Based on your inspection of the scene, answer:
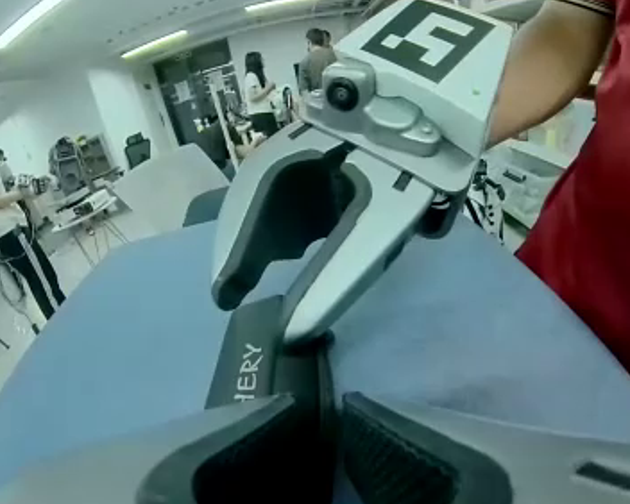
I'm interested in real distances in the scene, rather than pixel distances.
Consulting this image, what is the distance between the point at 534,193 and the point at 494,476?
1784 millimetres

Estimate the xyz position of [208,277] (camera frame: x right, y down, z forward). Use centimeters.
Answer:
(-13.4, 3.2, 32.6)

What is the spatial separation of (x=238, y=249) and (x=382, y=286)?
0.169 m

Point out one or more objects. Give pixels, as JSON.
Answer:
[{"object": "case", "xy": [256, 372]}]

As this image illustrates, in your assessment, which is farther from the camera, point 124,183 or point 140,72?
point 140,72

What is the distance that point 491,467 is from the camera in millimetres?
48

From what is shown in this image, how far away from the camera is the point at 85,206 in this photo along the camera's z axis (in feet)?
4.804

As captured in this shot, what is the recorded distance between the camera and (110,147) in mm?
3764

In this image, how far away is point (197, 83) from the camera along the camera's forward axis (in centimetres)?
474.1

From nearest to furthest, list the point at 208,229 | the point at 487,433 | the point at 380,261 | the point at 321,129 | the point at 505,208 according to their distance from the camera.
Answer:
the point at 487,433
the point at 380,261
the point at 321,129
the point at 208,229
the point at 505,208

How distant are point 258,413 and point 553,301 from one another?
260 millimetres

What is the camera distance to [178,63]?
4.542m

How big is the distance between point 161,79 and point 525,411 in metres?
6.705

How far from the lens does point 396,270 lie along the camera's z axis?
0.270 meters

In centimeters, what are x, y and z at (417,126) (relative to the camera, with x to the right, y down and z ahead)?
(5.2, -6.4, 12.5)

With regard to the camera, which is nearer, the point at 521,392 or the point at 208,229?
the point at 521,392

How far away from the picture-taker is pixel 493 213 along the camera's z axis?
1.306 m

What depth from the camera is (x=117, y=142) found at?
12.693 feet
